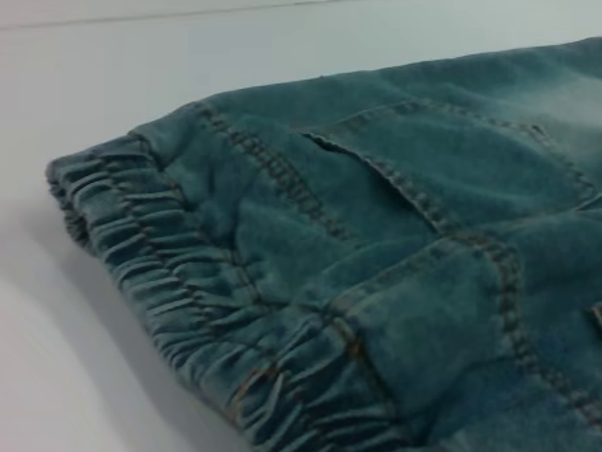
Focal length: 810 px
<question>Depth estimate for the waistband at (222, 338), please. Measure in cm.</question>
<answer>27.0 cm.</answer>
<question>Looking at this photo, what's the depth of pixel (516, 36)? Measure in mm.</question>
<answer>591 mm.</answer>
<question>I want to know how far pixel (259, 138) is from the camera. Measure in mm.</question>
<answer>362 mm.</answer>
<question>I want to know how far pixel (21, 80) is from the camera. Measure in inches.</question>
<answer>16.7 in.</answer>
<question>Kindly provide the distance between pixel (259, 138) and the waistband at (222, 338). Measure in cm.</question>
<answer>12.1 cm.</answer>
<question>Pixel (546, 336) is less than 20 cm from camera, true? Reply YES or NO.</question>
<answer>NO.</answer>
